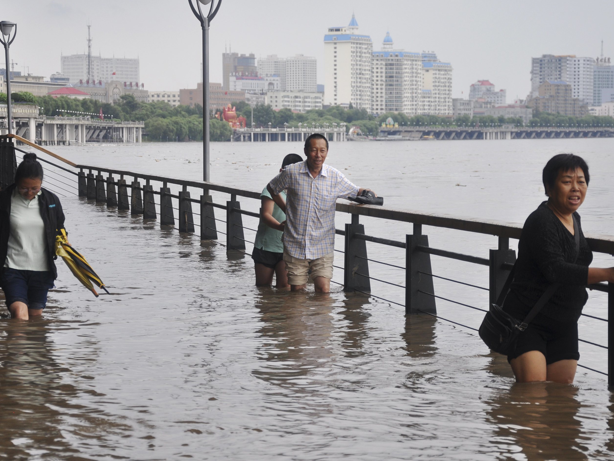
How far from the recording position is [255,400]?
5.32 metres

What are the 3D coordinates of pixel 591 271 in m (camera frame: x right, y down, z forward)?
(1.47, 0.21, 4.81)

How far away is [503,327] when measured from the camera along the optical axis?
16.5ft

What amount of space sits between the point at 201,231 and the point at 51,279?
7797 millimetres

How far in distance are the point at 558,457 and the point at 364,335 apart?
313 cm

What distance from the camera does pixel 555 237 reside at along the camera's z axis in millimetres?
4808

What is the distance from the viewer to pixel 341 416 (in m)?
4.98

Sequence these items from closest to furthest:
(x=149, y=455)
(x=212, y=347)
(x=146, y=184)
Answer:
(x=149, y=455), (x=212, y=347), (x=146, y=184)

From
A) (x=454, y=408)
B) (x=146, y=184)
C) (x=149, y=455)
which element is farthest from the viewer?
(x=146, y=184)

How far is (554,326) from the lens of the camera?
5.04 meters

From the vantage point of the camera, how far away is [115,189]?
73.3 feet

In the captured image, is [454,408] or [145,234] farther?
[145,234]

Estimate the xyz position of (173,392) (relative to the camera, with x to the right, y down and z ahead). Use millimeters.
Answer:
(-785, 953, 5451)

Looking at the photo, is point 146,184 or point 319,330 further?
point 146,184

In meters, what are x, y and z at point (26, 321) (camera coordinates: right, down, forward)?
(-2.33, 0.75, 7.71)

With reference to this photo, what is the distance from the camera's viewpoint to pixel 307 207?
8.23 meters

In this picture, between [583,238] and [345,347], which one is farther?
[345,347]

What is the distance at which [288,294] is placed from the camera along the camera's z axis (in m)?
9.39

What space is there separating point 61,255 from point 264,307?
2085mm

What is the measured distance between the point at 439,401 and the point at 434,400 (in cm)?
3

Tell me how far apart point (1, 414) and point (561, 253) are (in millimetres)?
3056

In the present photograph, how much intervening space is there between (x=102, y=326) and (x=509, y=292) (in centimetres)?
385

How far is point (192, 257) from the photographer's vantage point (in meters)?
12.9
